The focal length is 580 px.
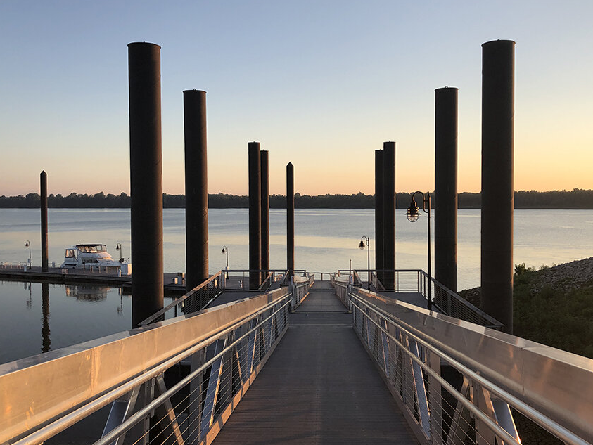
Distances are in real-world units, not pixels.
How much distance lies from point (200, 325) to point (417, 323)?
198 cm

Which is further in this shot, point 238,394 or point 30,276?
point 30,276

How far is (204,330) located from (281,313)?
28.9ft

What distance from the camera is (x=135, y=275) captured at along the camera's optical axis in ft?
47.6

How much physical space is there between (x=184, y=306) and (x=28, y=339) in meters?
13.1

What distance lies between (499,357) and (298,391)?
14.5 feet

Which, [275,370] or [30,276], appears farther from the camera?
[30,276]

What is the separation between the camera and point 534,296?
84.2 ft

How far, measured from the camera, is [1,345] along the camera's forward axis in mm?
26764

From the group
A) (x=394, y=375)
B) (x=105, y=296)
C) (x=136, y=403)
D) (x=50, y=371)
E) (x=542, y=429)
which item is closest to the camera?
(x=50, y=371)

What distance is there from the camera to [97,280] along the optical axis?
4777 centimetres

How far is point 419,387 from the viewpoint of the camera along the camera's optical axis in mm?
5242

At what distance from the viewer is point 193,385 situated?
17.2 ft

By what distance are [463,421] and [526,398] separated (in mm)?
1552

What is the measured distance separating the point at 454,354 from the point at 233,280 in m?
40.3

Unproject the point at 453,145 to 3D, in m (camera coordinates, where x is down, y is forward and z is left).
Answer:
(-2.72, 20.17, -5.51)

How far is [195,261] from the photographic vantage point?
69.4 feet

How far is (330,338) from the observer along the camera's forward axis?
12.5m

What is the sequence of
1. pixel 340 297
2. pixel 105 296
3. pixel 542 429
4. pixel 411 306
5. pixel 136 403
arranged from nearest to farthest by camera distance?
pixel 136 403 < pixel 411 306 < pixel 542 429 < pixel 340 297 < pixel 105 296

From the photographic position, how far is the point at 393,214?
31.3 meters

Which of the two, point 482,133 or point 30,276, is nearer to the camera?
point 482,133

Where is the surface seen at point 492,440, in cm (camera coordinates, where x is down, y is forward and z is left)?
(135, 353, -122)

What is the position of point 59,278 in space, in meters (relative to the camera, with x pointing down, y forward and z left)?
(4.73, 49.52, 20.15)
